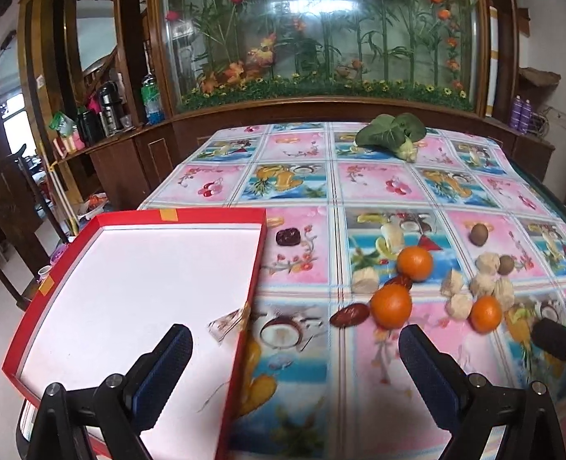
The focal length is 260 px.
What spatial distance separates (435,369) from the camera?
0.221ft

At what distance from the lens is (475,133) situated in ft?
3.54

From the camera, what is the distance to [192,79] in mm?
1210

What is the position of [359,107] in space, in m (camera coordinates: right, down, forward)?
(0.379, -0.628, 1.149)

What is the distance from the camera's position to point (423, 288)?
0.21 meters

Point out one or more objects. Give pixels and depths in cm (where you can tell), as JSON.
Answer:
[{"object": "leafy green vegetable", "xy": [391, 135], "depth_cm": 43.0}, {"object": "red tray", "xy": [231, 370]}]

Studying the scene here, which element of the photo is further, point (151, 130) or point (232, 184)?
point (151, 130)

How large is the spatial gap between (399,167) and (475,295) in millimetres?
290

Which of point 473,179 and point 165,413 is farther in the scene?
point 473,179

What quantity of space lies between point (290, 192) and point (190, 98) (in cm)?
127.1

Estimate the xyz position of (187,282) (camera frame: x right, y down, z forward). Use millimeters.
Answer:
(-92, 49, 231)

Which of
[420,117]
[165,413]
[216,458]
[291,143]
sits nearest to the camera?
[216,458]

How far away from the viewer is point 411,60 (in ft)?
3.39

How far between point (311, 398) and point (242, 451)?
0.06 m

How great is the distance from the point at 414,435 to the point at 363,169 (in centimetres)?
38.5

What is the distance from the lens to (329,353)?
0.17 meters

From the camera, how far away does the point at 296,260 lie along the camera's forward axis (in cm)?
25.3

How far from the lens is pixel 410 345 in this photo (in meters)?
0.09
